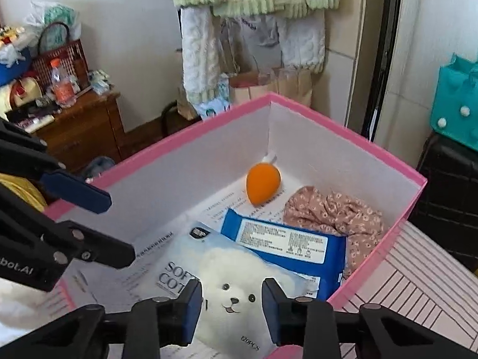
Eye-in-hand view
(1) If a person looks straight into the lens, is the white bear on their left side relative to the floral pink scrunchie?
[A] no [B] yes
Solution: A
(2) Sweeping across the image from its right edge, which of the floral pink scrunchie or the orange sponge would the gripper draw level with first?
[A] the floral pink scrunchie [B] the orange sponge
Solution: A
